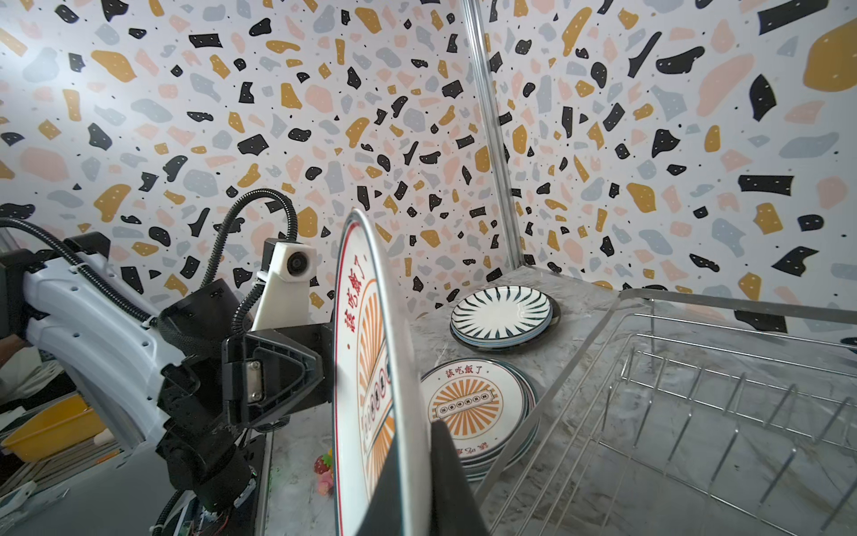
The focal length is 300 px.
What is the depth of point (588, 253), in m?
0.706
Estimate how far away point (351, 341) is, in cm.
18.5
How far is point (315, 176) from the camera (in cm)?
70.8
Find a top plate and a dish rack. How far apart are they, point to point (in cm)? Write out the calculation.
Top plate: at (501, 313), depth: about 63.0 cm
Dish rack: at (697, 434), depth: about 34.0 cm
Gap across the image: about 17.0 cm
Depth gap = 63.0 - 34.0 = 29.0 cm
Straight-line distance = sqrt(gap across the image^2 + depth gap^2) = sqrt(17.0^2 + 29.0^2) = 33.6 cm
